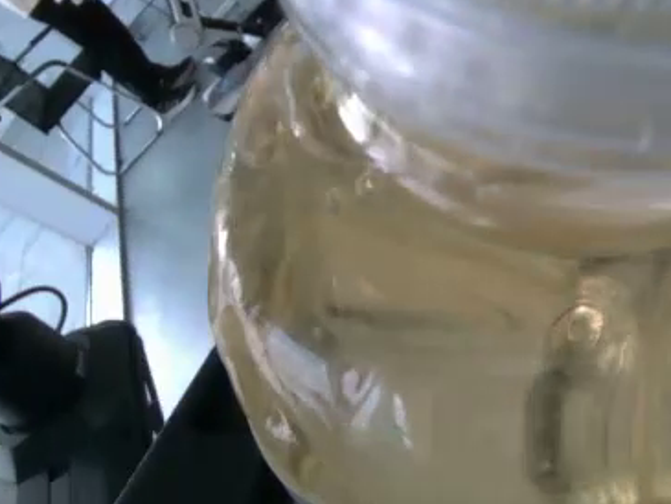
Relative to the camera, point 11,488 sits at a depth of 50.9 centimeters.
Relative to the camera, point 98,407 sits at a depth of 53.1 centimeters.
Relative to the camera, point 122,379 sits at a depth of 54.6 centimeters.
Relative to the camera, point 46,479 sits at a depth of 49.7 centimeters.
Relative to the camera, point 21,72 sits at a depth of 317.0 centimeters.
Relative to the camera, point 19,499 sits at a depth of 49.6 centimeters.
